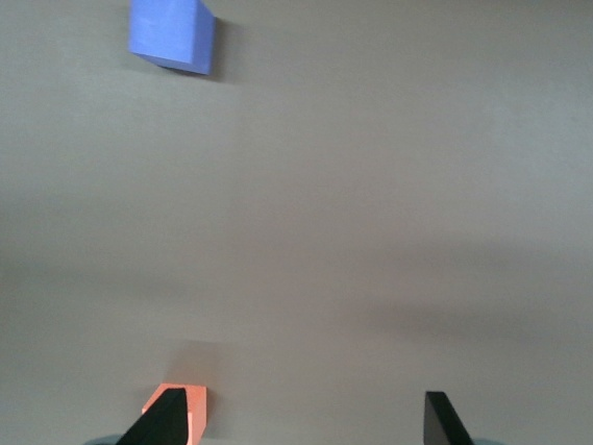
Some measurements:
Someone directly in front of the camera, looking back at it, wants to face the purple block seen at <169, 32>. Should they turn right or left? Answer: right
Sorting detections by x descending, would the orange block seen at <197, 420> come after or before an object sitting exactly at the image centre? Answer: after
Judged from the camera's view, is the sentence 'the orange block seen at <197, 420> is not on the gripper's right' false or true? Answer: true
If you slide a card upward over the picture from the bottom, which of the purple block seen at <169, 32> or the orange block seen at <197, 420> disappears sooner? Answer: the orange block
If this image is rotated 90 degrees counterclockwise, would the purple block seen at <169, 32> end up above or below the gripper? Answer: below
